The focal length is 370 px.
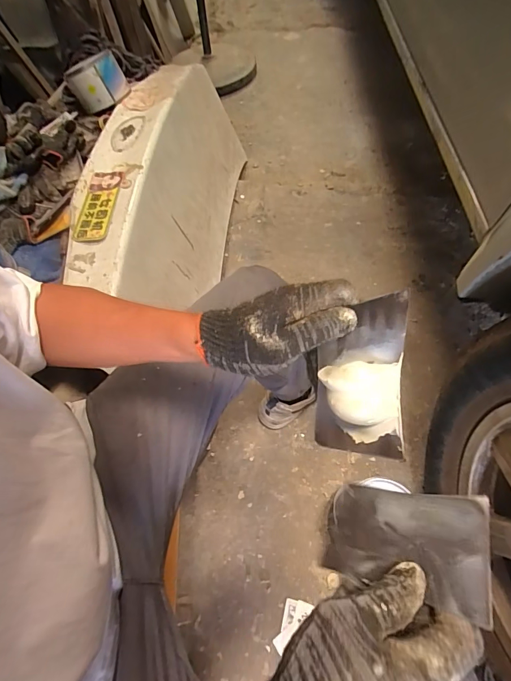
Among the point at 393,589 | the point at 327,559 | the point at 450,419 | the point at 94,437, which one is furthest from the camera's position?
the point at 450,419

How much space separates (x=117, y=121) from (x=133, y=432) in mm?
653

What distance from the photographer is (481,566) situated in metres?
0.230

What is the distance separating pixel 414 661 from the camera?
0.695ft

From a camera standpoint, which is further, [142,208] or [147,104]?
[147,104]

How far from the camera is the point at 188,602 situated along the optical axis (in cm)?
71.4

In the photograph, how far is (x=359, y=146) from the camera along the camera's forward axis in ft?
4.464

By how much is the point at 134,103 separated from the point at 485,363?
0.856 m

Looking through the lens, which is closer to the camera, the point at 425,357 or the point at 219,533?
the point at 219,533

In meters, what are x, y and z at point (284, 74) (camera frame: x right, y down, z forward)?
(0.108, -1.007, 1.412)

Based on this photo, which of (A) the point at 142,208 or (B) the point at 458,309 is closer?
(A) the point at 142,208

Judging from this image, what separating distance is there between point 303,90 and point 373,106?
27.1 cm

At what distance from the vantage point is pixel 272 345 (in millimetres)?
280

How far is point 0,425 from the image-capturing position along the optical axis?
31.1 centimetres

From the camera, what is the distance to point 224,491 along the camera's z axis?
32.44 inches

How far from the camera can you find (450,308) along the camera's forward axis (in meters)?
1.058

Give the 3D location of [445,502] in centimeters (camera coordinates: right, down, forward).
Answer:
(13.2, 11.3, 26.0)

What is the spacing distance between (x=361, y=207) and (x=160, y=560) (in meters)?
1.137

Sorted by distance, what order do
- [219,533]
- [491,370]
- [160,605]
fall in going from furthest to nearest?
[219,533] → [491,370] → [160,605]

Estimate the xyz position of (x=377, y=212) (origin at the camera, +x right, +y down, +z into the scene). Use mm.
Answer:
(393, -413, 1201)

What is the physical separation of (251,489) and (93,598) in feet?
1.786

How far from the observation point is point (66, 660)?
0.968 ft

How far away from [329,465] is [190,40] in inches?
60.23
